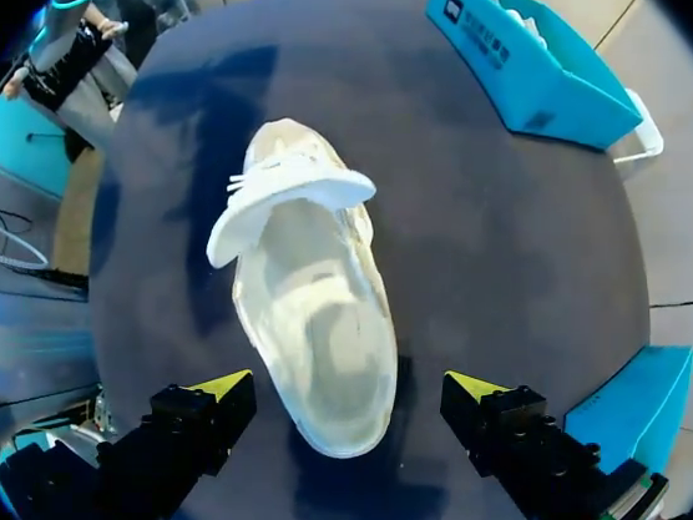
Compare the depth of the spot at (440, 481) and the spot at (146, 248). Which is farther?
The spot at (146, 248)
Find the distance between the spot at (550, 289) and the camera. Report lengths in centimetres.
About 25.1 centimetres
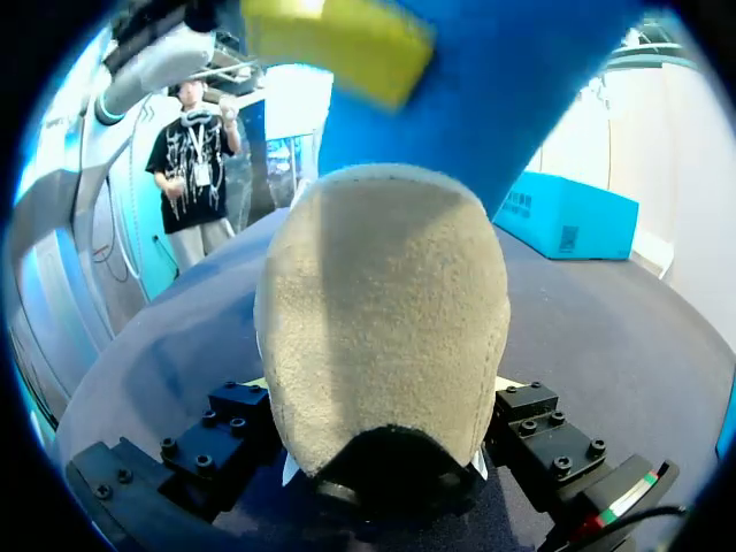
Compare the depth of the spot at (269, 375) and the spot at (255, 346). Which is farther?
The spot at (255, 346)
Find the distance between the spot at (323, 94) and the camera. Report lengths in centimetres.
About 133.1 centimetres
